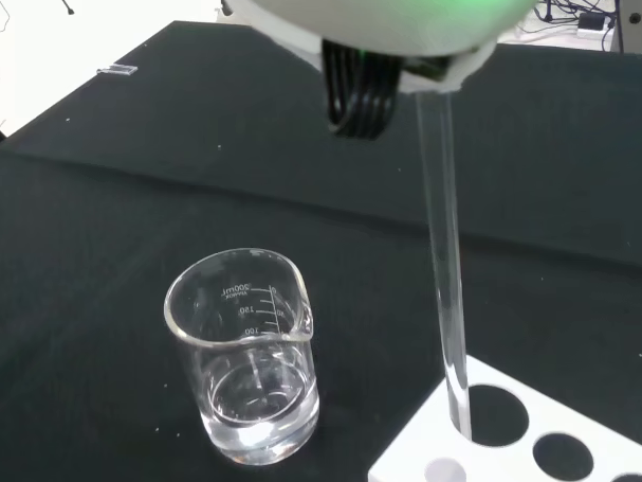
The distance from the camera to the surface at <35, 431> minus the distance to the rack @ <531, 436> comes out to 13.4cm.
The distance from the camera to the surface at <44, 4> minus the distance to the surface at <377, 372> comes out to 276.2cm.
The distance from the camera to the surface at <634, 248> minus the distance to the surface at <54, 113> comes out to -24.2cm.
